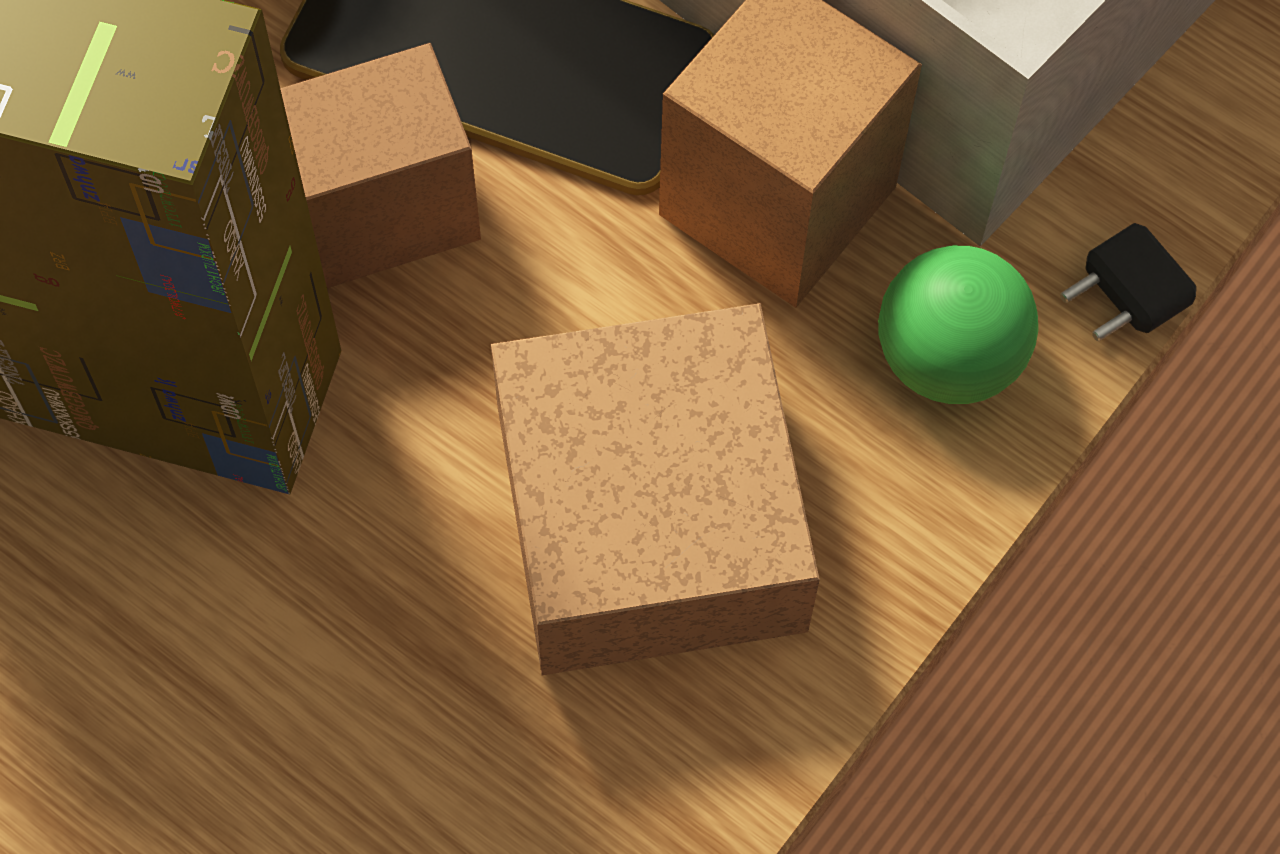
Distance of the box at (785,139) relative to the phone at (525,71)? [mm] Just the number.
145
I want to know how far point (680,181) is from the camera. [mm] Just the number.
915
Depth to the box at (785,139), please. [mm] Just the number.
862
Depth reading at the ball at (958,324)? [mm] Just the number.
874
